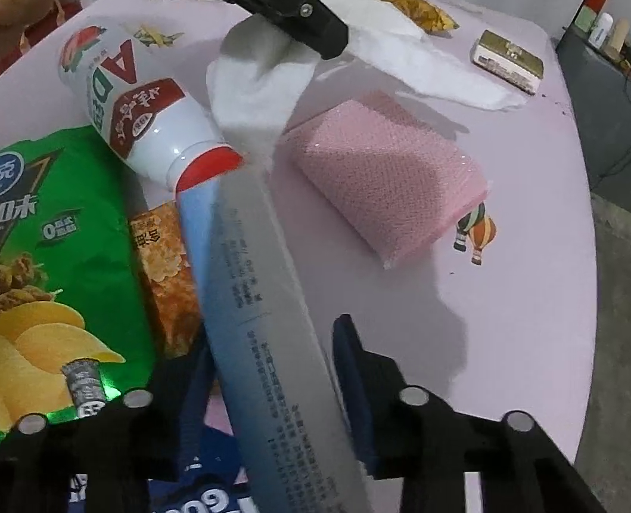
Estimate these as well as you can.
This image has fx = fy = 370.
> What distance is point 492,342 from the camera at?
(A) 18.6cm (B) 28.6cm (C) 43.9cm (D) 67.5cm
A
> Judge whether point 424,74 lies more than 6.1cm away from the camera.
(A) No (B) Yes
B
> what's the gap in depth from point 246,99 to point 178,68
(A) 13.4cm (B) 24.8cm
A
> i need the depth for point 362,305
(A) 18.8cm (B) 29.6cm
A
